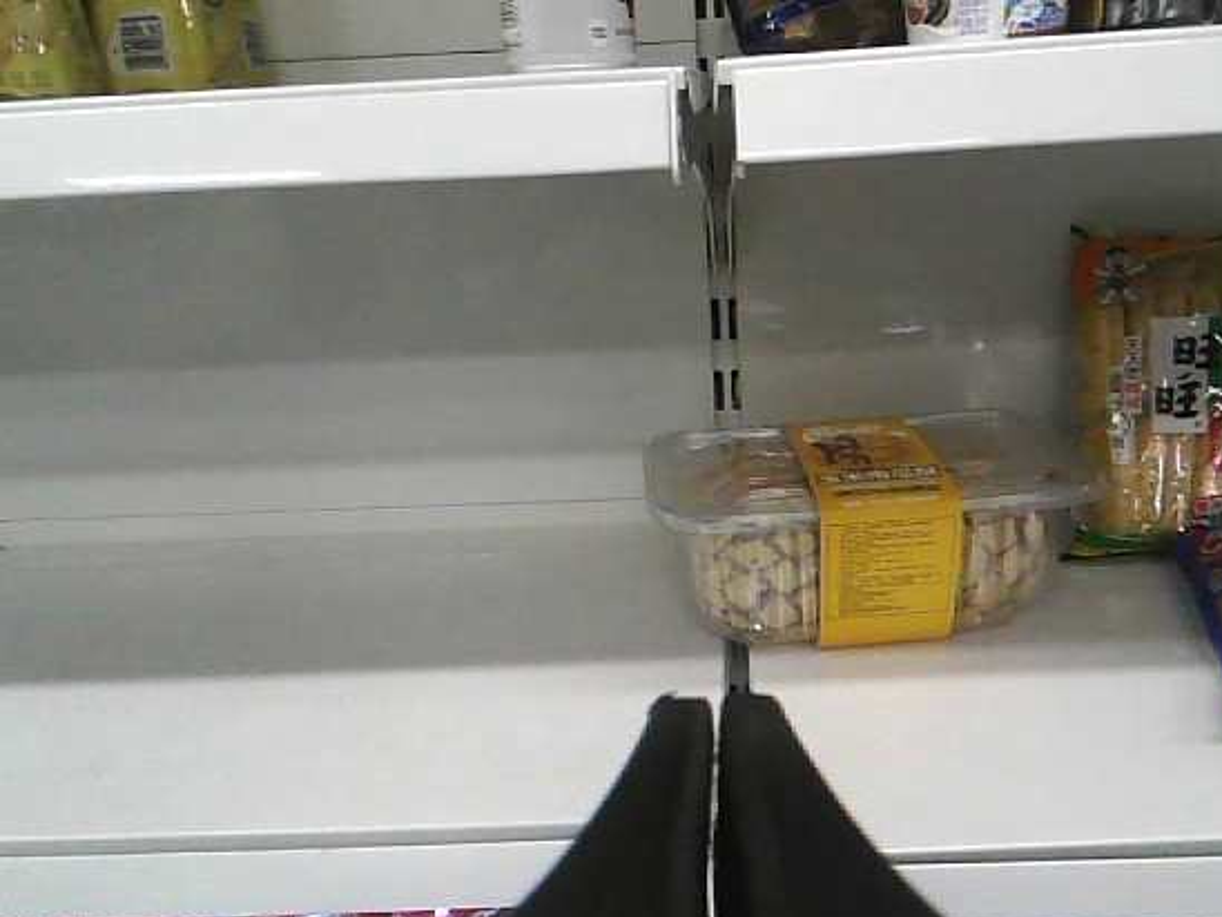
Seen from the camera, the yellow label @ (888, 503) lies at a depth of 22 in.
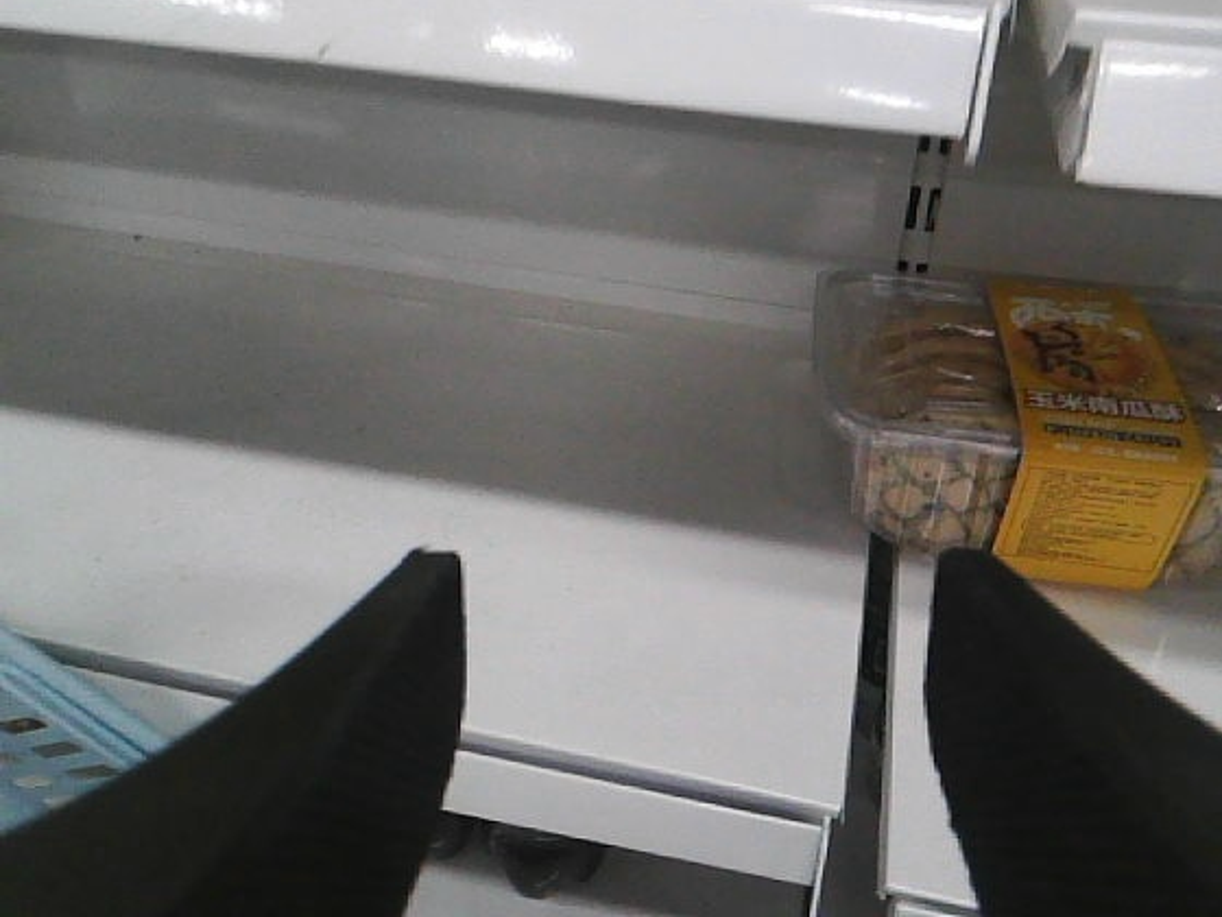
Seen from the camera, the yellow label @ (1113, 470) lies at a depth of 18 in.
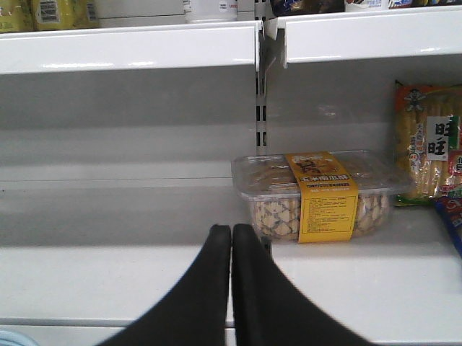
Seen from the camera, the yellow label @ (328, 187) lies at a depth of 18 in.
